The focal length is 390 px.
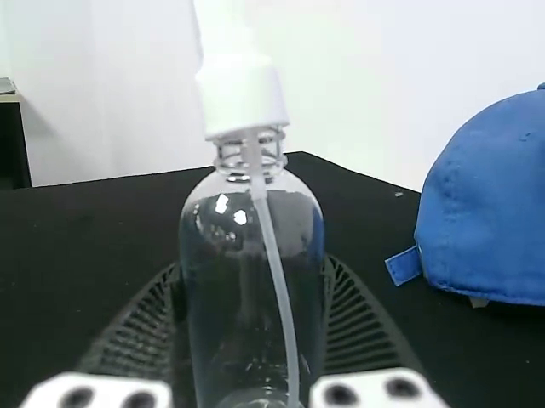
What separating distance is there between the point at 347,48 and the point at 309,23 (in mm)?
78

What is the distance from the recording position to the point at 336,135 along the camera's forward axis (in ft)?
1.749

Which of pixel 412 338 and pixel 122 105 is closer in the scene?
pixel 412 338

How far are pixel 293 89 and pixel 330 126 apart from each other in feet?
0.297

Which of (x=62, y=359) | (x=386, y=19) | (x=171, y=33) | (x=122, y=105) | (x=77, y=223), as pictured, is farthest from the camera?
(x=122, y=105)

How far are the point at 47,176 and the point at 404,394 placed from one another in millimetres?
1697

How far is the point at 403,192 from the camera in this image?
0.387 m

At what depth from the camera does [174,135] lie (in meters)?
0.927

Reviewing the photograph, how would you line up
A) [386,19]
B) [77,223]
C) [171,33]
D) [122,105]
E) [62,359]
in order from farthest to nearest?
[122,105] > [171,33] > [386,19] > [77,223] > [62,359]

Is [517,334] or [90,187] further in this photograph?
[90,187]

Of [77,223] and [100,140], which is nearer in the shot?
[77,223]

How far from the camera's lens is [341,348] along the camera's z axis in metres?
0.089

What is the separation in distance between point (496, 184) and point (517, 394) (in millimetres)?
103

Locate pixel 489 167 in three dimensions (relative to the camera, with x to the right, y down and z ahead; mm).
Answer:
(120, -18, 211)

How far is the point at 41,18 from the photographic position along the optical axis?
124.4 centimetres

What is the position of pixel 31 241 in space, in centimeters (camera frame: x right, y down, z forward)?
(-16.2, 2.9, 26.7)

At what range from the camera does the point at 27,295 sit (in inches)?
8.39

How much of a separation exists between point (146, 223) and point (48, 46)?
1.265 m

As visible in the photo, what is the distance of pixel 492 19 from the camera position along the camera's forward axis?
360mm

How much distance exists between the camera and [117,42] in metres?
1.040

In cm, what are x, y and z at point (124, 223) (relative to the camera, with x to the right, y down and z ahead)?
(-10.9, 1.8, 29.8)

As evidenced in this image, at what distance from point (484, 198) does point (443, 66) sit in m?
0.249

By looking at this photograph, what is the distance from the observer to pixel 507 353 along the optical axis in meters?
0.174
